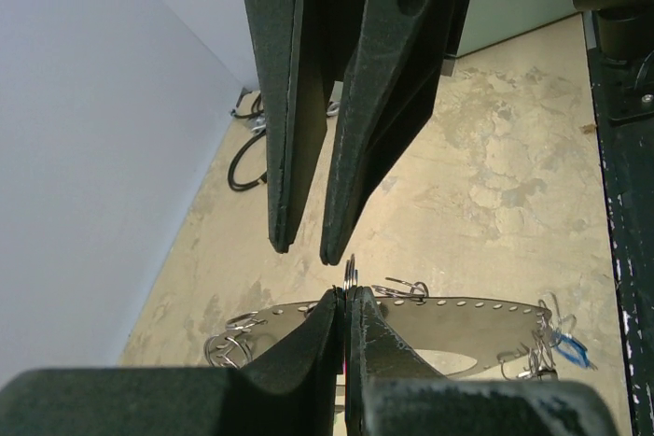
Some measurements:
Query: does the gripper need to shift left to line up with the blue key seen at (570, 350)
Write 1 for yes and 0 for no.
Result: 0
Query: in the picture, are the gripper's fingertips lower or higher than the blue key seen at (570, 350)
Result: higher
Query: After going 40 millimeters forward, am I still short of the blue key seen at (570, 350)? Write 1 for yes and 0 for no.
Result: 1
